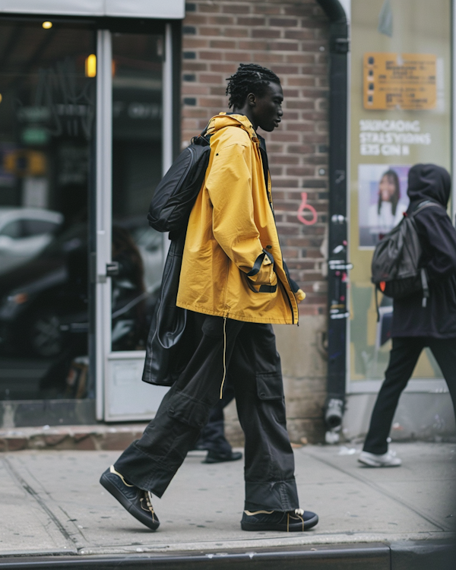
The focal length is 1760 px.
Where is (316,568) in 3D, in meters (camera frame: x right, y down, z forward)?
(0.40, 1.27, 7.87)

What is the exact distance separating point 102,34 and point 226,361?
473 centimetres

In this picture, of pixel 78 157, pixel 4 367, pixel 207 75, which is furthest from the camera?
pixel 78 157

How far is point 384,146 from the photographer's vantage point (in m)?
13.1

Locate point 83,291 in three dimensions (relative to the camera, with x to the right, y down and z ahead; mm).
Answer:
(-1129, 50, 13695)

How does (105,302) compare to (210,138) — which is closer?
(210,138)

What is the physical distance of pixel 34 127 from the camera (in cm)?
1787

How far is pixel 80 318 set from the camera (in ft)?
47.1

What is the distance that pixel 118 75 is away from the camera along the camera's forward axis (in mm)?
12672

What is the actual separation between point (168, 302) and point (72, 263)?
25.4ft

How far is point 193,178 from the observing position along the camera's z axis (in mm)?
8172

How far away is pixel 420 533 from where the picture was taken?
8.61 metres

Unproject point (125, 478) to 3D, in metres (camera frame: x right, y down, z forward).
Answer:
(-0.48, 0.91, 8.30)

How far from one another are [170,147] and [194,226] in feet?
15.0

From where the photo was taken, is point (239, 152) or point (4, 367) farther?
point (4, 367)

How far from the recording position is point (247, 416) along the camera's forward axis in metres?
8.54

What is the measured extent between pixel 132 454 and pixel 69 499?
1.47 m

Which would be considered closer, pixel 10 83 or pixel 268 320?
pixel 268 320

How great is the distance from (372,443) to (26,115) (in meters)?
5.80

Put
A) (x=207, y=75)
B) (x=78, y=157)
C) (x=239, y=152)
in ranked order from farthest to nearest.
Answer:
(x=78, y=157) > (x=207, y=75) > (x=239, y=152)

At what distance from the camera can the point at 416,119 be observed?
13.2 m

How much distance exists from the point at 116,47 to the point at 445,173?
276cm

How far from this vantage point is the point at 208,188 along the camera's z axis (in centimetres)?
795
